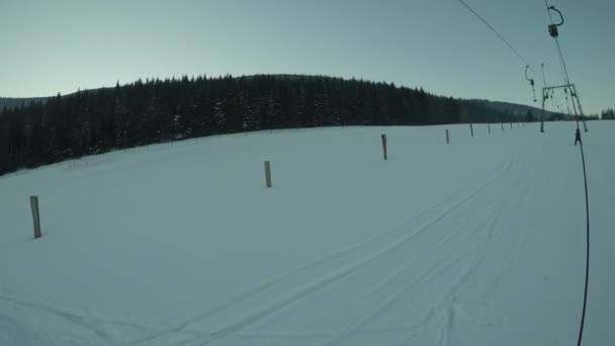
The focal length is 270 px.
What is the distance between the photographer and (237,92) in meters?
57.7

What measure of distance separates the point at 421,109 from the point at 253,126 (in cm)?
5084

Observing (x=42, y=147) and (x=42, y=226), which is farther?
(x=42, y=147)

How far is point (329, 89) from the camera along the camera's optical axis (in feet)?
206

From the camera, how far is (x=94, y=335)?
2811 mm

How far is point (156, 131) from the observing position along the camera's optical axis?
51.9 meters

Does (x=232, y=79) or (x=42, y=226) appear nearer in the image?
(x=42, y=226)

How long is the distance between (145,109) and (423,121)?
70.1 metres

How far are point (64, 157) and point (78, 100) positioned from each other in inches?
663

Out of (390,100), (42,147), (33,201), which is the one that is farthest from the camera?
(390,100)

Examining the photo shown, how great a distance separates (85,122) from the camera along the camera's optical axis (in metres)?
51.3

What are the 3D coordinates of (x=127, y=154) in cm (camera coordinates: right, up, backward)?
(-2185, 228, -3338)

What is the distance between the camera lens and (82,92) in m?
61.9

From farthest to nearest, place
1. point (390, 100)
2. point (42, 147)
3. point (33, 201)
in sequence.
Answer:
point (390, 100), point (42, 147), point (33, 201)

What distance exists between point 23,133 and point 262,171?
64.9 meters

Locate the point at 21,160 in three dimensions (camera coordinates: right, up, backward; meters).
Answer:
(-50.71, 2.24, -48.66)

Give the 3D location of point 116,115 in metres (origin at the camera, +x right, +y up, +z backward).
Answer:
(-36.88, 11.05, -53.03)

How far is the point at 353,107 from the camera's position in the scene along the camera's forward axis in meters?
62.8

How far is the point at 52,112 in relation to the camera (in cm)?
5469

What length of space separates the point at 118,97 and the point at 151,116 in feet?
44.7

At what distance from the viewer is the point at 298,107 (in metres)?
57.4

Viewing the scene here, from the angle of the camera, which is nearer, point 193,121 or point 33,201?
point 33,201

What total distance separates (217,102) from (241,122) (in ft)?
20.5
